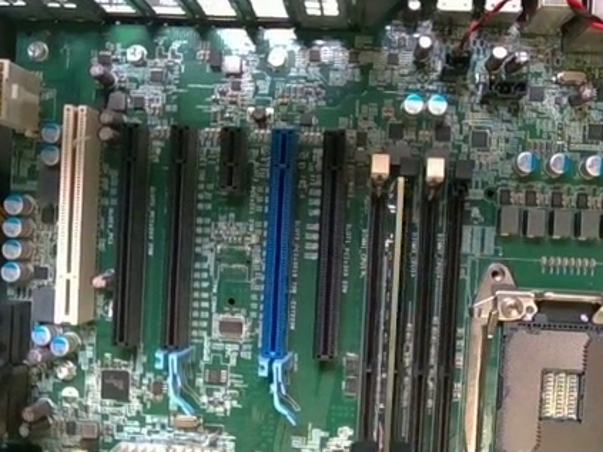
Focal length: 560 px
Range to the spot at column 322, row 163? 224 mm.
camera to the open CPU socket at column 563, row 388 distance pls 216 mm or so.
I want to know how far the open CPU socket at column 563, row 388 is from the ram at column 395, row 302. About 76 mm.
